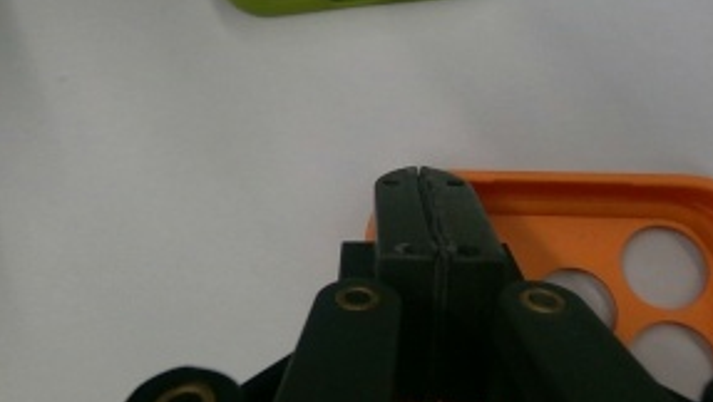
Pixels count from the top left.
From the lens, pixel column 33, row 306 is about 13 cm away.
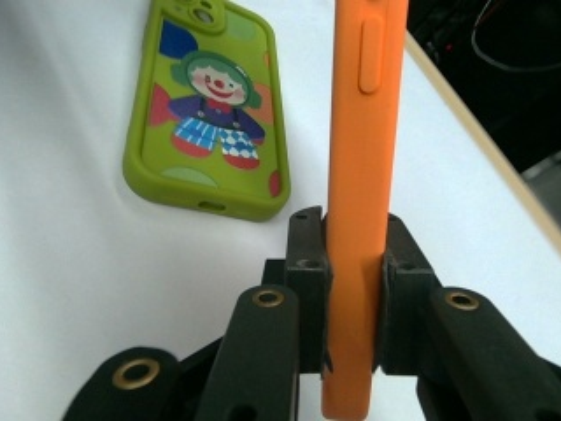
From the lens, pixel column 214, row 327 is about 15 cm away.
